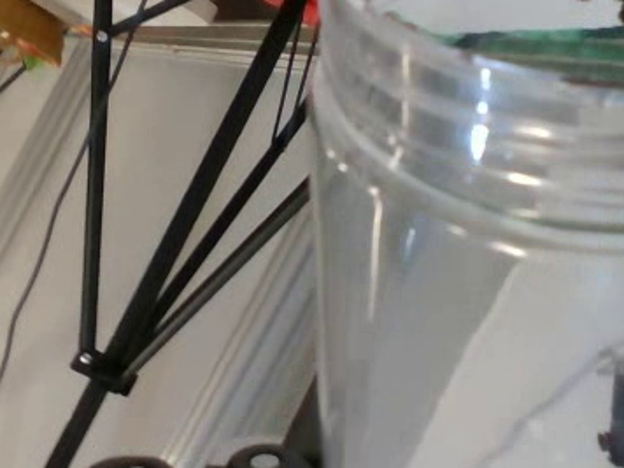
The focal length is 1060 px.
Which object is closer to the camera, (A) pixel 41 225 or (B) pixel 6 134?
(A) pixel 41 225

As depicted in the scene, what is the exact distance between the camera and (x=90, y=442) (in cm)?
161.7

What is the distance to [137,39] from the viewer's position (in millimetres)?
2303

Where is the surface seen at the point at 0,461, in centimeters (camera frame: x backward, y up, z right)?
(-214.6, -46.1, -62.8)

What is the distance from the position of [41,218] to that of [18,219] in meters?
0.200

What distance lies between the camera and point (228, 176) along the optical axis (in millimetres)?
1638

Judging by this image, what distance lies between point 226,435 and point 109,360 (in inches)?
9.63

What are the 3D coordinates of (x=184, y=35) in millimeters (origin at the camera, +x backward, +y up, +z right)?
(-1971, 371, -237)

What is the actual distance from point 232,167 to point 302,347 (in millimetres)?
538

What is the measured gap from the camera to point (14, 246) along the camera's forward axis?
2674 mm

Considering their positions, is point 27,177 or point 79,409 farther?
point 27,177

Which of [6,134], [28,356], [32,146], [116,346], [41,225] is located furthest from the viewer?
[6,134]

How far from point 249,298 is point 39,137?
1821 mm

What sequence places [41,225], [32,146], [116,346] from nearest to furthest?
[116,346] → [41,225] → [32,146]

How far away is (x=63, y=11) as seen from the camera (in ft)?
6.395

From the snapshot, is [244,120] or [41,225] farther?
[41,225]

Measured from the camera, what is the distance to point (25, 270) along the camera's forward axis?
2.520m

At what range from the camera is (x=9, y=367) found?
2.340 metres

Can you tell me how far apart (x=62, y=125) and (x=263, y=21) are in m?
1.244

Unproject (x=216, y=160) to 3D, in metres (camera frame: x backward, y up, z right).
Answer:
(-0.980, 0.069, -0.089)

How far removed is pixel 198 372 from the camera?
137.3 centimetres

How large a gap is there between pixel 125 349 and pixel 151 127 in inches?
50.24

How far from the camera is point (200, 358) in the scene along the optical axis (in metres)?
1.383
